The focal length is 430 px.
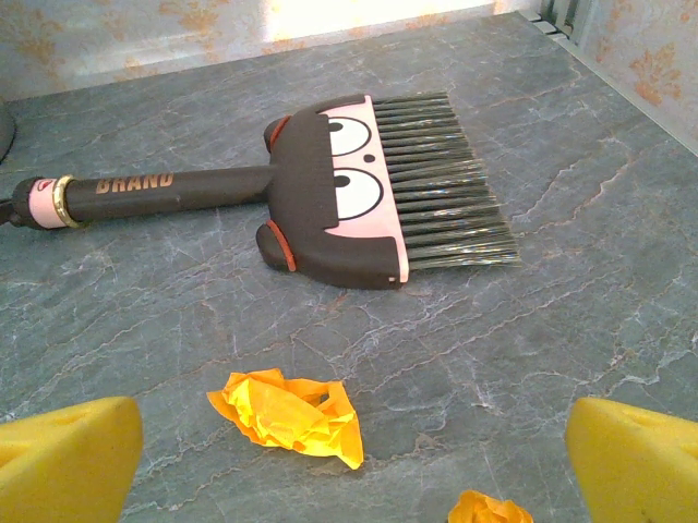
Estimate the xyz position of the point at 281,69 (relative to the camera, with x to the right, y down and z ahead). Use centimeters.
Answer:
(-6.0, -15.8, 35.4)

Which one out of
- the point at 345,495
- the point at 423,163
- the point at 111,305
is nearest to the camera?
the point at 345,495

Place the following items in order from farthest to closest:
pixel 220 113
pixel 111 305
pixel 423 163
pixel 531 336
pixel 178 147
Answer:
pixel 220 113
pixel 178 147
pixel 423 163
pixel 111 305
pixel 531 336

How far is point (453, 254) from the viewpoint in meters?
0.201

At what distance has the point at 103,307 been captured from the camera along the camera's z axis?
0.207 meters

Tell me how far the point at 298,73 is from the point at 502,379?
28.7 centimetres

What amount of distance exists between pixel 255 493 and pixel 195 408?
43mm

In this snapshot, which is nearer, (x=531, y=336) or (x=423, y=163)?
(x=531, y=336)

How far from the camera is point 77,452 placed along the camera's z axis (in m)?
0.073

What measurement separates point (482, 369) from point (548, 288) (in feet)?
0.174

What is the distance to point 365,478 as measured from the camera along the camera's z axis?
148 millimetres

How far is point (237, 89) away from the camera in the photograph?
33.7 centimetres

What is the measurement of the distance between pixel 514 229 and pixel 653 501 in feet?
0.535

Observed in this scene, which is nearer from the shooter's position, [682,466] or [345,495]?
[682,466]

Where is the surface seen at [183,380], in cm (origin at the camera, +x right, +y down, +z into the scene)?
(-7.1, 5.2, 17.8)

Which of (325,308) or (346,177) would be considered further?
(346,177)

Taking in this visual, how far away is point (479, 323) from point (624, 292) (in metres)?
0.067

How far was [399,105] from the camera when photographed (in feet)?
0.914

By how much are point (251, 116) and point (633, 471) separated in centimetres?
30.1

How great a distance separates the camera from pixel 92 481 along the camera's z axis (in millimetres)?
76

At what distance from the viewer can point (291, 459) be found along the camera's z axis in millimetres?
154

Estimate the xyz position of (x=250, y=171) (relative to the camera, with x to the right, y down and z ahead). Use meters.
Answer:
(-0.057, -0.048, 0.236)

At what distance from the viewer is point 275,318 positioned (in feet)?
0.637
